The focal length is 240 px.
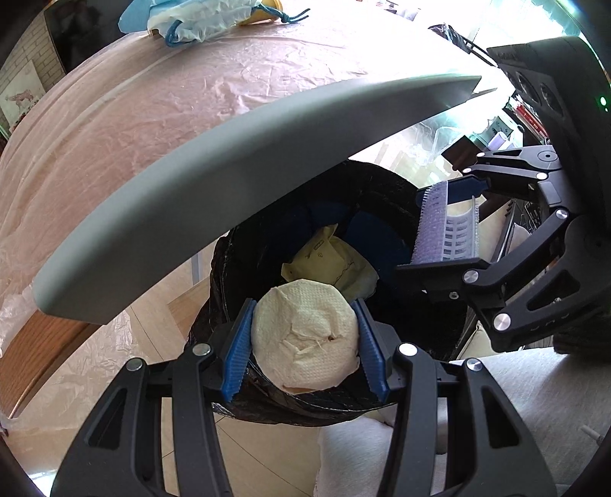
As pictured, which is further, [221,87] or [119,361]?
[119,361]

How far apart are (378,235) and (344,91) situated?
24.3 centimetres

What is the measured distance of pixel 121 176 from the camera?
0.07 metres

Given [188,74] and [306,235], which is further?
[306,235]

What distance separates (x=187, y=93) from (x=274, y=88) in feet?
0.14

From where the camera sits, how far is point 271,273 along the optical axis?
0.27 metres

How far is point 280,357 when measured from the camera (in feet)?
0.30

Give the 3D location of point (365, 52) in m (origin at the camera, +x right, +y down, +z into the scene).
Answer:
(0.044, -0.137, 0.116)

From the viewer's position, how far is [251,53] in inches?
4.10

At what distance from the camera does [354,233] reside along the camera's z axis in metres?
0.30

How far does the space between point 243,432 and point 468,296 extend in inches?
30.71

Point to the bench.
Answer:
(114, 127)

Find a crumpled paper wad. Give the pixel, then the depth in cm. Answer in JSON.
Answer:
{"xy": [306, 340], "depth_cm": 9.3}

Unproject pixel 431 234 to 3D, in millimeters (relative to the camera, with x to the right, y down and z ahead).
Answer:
(80, -10, 130)

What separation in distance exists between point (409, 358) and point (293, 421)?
12.5 centimetres

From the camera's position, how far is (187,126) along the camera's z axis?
0.08 m

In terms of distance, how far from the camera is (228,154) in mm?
52

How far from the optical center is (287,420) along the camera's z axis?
0.14 metres

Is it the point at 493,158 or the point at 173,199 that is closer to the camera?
the point at 173,199
